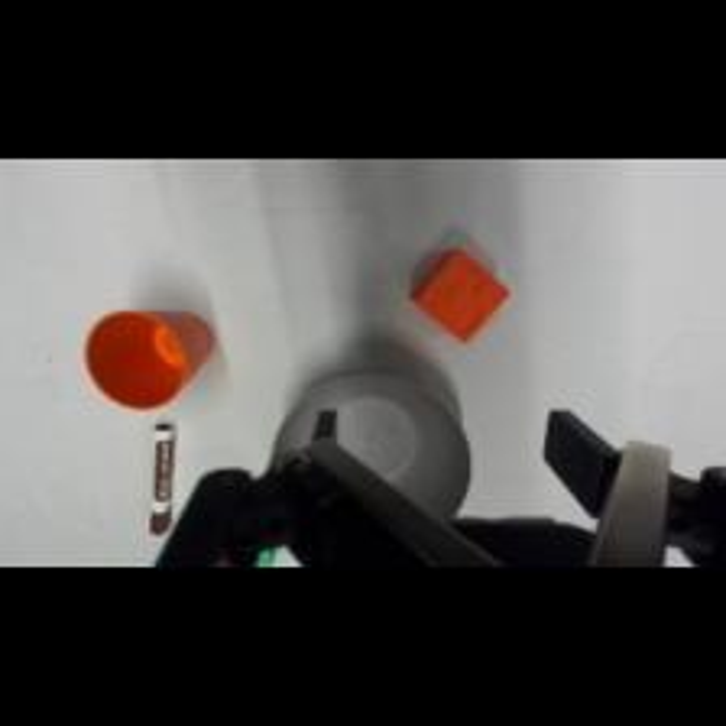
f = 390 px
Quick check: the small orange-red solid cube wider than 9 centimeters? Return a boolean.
False
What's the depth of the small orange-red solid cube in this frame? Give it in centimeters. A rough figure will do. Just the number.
31
